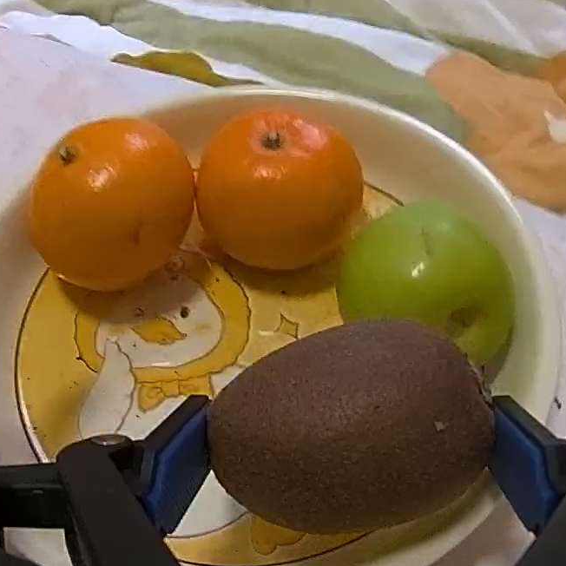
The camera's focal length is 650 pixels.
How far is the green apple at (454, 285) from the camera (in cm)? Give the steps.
Real size ~ 5.5 cm
Opposite edges: (346, 245), (515, 308)
Apparent size = sqrt((515 - 346)**2 + (308 - 245)**2) = 180 px
Depth = focal length * real size / apparent size = 650 * 5.5 / 180 = 19.9 cm
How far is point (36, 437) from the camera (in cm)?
18.9
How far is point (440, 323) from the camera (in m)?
0.180
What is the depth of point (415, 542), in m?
0.152
